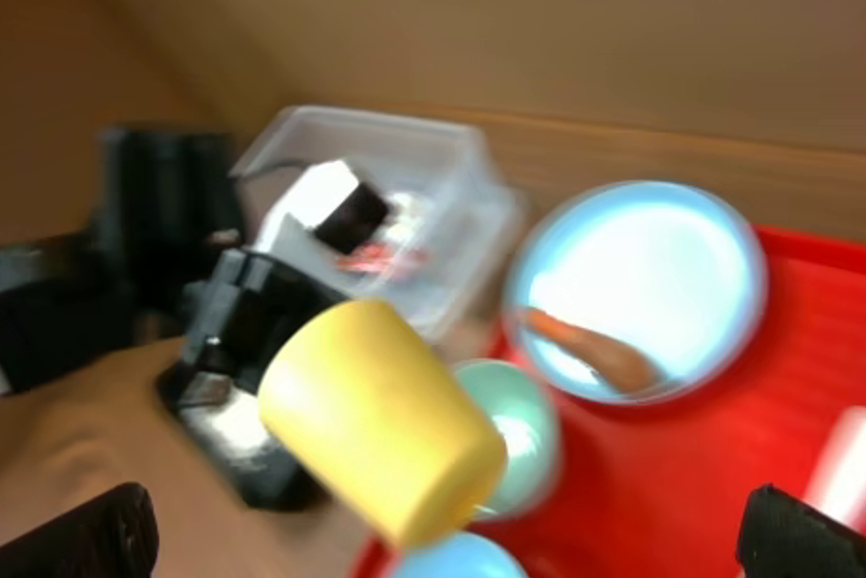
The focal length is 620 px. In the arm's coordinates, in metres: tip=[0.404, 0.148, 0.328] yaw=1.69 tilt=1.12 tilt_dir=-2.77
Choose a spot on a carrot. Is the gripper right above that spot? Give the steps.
Carrot: at (578, 351)
Spot straight below the gripper: below the image
Error right in the image ≈ -0.055 m
Error up in the image ≈ 0.206 m
Image right, in the arm's axes = (cos(yaw), sin(yaw)) = (cos(1.69), sin(1.69)) = (-0.119, 0.993)
Image up, in the arm's axes = (-sin(yaw), cos(yaw)) = (-0.993, -0.119)
Move = error right * image right + error up * image up = -0.055 * (-0.119, 0.993) + 0.206 * (-0.993, -0.119) = (-0.198, -0.079) m
Goal = tip + move = (0.404, 0.148) + (-0.198, -0.079) = (0.206, 0.069) m
Length of the move = sqrt((-0.198)^2 + (-0.079)^2) = 0.213 m
Lined up (within 0.02 m)? 0.213 >= 0.02, so no
